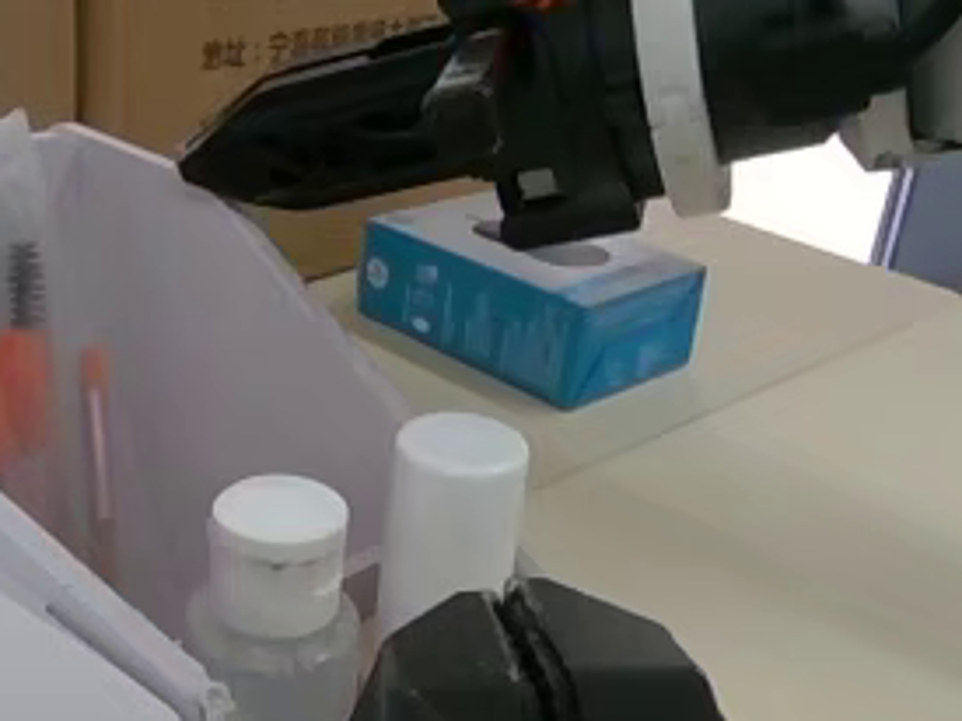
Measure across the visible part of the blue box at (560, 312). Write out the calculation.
Physical size ≈ 14.2 cm
Edges: (365, 264), (691, 345)
Size in the image = √((691 - 365)² + (345 - 264)²) = 336 px
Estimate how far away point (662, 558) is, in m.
0.460
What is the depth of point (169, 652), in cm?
18.8
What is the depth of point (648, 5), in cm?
25.8
